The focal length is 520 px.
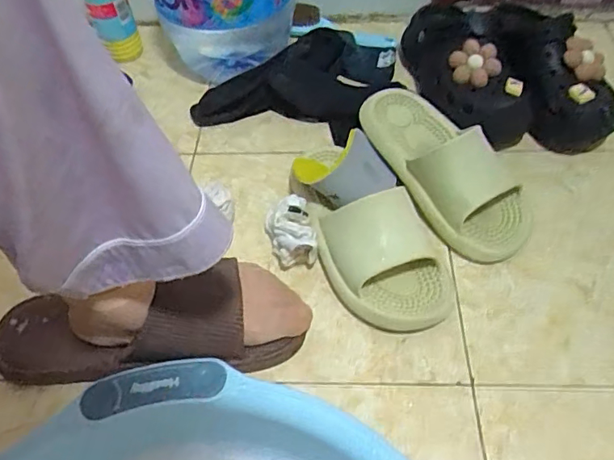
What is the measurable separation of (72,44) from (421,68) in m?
0.57

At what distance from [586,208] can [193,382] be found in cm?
46.6

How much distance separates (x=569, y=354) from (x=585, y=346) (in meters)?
0.02

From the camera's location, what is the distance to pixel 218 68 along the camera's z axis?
0.78m

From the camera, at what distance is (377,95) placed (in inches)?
25.45

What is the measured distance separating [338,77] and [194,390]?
51.7 cm

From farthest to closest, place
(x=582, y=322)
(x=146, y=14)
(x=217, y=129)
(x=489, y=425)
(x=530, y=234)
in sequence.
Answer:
1. (x=146, y=14)
2. (x=217, y=129)
3. (x=530, y=234)
4. (x=582, y=322)
5. (x=489, y=425)

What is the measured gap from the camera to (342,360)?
0.49 m

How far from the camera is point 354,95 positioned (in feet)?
2.33

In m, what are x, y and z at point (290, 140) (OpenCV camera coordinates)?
(-0.022, -0.116, 0.677)

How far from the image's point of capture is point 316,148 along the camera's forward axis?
647mm

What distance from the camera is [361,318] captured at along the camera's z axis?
20.10 inches

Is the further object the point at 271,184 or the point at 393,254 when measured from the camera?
the point at 271,184

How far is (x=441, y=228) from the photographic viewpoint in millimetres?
547

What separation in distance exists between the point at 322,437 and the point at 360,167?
295mm

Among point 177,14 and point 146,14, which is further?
point 146,14

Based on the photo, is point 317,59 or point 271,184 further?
point 317,59

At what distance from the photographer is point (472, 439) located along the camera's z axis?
44.4 centimetres

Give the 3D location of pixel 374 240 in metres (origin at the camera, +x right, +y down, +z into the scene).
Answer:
(0.063, 0.010, 0.484)

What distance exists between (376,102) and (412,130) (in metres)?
0.06

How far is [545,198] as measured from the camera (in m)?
0.58

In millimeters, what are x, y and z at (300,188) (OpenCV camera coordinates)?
(-7, -45, 560)

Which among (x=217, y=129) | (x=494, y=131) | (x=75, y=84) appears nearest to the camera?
(x=75, y=84)
